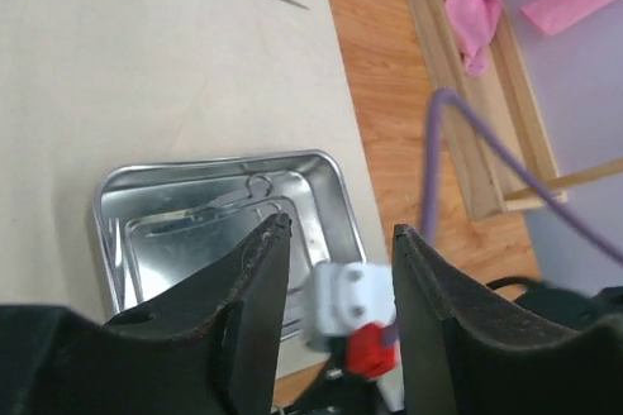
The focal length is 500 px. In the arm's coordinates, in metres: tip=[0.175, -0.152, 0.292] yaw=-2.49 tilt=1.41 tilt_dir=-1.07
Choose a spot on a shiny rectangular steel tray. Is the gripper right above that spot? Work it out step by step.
Shiny rectangular steel tray: pixel (166, 218)
Going straight down, the gripper lands at: (70, 332)
Gap right in the picture ≈ 0.049 m
Gap up in the picture ≈ 0.097 m
Picture right, in the arm's axes = (cos(yaw), sin(yaw)) = (cos(-2.49), sin(-2.49)) = (-0.795, -0.606)
Picture up, in the arm's axes = (-sin(yaw), cos(yaw)) = (0.606, -0.795)
Move = gap right · picture right + gap up · picture up = 0.049 · (-0.795, -0.606) + 0.097 · (0.606, -0.795) = (0.020, -0.107) m
Goal = tip + move = (0.175, -0.152) + (0.020, -0.107) = (0.195, -0.259) m
Length of the move = √(0.020² + (-0.107)²) = 0.109 m
Lined up (within 0.02 m)? 0.109 ≥ 0.02, so no
